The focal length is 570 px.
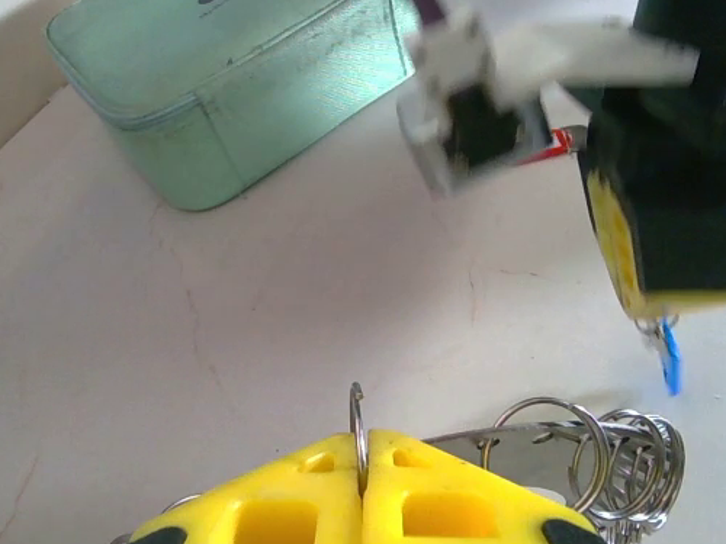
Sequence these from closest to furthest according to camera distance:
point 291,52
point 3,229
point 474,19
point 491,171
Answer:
point 474,19 → point 491,171 → point 291,52 → point 3,229

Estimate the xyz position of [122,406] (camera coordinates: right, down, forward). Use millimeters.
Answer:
(-137, 77, 325)

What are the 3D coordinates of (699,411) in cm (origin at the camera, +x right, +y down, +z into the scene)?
(14.9, 6.2, 25.5)

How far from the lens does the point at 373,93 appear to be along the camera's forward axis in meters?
0.43

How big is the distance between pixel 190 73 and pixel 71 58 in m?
0.12

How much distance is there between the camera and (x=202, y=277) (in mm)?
372

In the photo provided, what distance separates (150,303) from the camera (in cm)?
36.8

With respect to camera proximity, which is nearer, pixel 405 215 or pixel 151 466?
pixel 151 466

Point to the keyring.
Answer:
[625, 464]

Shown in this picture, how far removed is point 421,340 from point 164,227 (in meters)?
0.21

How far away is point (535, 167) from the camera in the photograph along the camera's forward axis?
0.36m

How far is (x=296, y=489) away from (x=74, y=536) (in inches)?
10.72

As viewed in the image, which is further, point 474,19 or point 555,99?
point 555,99

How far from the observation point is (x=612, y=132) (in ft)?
0.57

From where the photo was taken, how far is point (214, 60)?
0.36 meters

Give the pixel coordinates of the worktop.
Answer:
(180,327)

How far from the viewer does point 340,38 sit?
15.17 inches

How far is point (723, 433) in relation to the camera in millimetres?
248

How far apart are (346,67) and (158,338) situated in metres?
0.22
